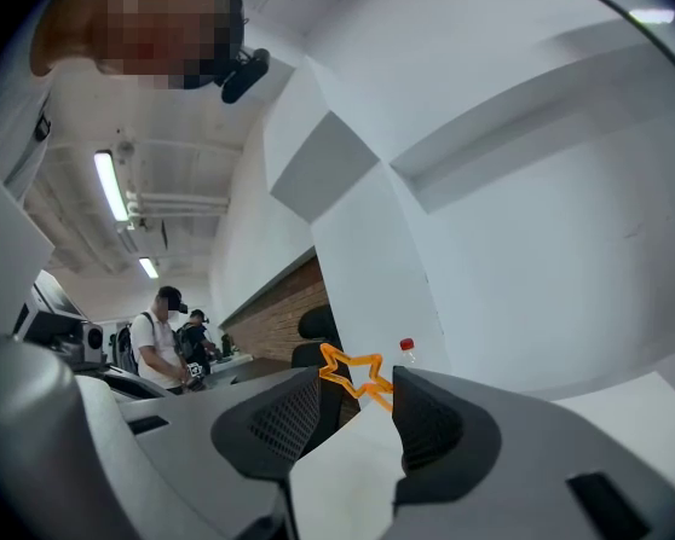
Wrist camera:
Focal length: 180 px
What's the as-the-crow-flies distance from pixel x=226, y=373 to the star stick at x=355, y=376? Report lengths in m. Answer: 1.490
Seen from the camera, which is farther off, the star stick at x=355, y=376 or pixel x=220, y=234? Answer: pixel x=220, y=234
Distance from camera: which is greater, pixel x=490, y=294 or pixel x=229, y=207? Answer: pixel x=229, y=207
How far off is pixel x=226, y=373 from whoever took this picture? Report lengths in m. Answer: 1.427
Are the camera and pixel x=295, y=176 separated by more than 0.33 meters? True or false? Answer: true
